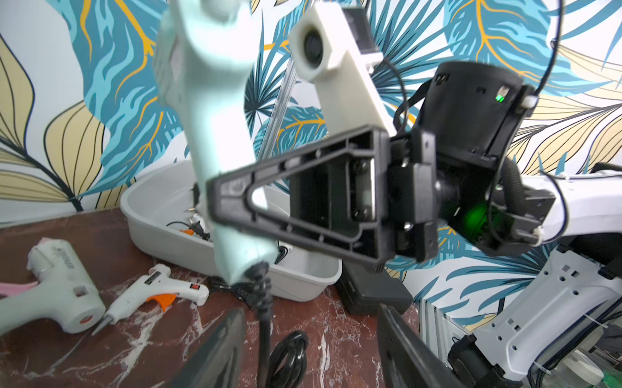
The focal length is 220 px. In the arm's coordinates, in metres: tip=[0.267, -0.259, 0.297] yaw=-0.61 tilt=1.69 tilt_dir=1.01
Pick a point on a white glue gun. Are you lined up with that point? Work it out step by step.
White glue gun: at (154, 286)
Spot straight below the gripper: below the picture
Error right in the picture ~ -0.162 m
Error up in the picture ~ 0.211 m
Picture right, in the arm's axes = (cos(yaw), sin(yaw)) = (cos(-0.61), sin(-0.61)) = (0.820, -0.573)
Picture up, in the arm's axes = (-sin(yaw), cos(yaw)) = (0.573, 0.820)
Move = error right * picture right + error up * picture up = -0.162 * (0.820, -0.573) + 0.211 * (0.573, 0.820) = (-0.012, 0.266) m
Goal = tip + move = (0.267, -0.259) + (-0.012, 0.266) = (0.255, 0.007) m
Distance to move = sqrt((-0.012)**2 + 0.266**2) = 0.266 m
Lined up (within 0.02 m)? 0.266 >= 0.02, so no
